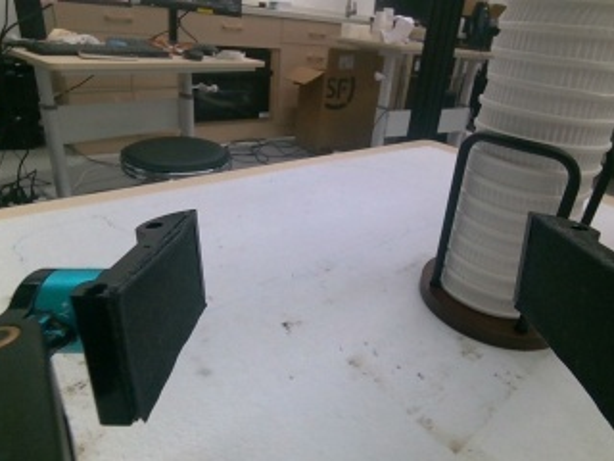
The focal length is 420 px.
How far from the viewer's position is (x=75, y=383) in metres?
0.218

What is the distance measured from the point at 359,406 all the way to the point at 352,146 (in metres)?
2.723

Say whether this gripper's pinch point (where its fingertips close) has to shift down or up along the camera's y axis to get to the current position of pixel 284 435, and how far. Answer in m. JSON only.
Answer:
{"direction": "down", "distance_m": 0.090}

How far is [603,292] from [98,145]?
2545mm

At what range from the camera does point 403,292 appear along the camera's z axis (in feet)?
1.021

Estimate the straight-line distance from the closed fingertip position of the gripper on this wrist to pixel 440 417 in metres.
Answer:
0.145

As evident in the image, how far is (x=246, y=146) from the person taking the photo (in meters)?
2.767

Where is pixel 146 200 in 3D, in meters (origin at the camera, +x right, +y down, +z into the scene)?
(-0.160, -0.030, 0.422)

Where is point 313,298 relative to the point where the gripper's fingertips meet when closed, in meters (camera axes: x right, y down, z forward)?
(-0.009, 0.041, 0.184)

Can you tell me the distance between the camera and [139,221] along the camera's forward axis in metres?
0.379

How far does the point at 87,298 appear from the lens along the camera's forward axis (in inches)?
2.63

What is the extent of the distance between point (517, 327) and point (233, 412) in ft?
0.594

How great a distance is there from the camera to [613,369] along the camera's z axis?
0.205ft

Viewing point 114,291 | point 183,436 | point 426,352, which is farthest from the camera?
point 426,352

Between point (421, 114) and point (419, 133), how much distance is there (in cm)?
6.9

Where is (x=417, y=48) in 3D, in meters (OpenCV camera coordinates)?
(0.558, -0.914, 2.073)

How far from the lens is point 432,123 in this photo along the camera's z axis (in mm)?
1512

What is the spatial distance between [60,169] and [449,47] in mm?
1494

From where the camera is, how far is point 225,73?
8.657 feet

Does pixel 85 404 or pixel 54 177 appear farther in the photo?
pixel 54 177

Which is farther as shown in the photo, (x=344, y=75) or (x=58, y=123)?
(x=344, y=75)

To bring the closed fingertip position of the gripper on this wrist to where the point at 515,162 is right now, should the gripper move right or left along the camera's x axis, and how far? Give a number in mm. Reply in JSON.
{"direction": "right", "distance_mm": 106}

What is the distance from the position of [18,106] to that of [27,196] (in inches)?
24.34

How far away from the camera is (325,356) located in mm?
246

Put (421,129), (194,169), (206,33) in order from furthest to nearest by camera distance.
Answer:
(206,33)
(421,129)
(194,169)

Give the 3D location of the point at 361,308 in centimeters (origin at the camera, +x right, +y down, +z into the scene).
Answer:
(3.8, 5.4, 29.0)
